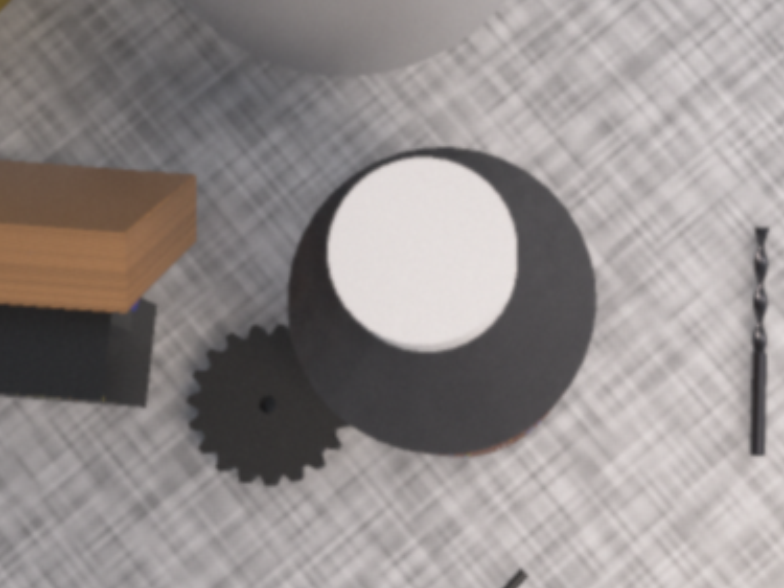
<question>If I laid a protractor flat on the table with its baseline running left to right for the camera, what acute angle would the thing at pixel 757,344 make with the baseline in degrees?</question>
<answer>87</answer>
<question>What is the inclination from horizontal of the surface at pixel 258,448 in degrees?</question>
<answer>0</answer>
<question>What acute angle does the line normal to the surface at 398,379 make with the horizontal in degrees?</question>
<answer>25</answer>
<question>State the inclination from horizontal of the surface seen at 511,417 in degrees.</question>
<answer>65</answer>
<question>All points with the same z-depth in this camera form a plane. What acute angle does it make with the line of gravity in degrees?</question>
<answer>81</answer>
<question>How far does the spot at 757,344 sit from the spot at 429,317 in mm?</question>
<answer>219</answer>
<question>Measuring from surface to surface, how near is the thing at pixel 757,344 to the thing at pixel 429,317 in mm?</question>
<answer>57</answer>
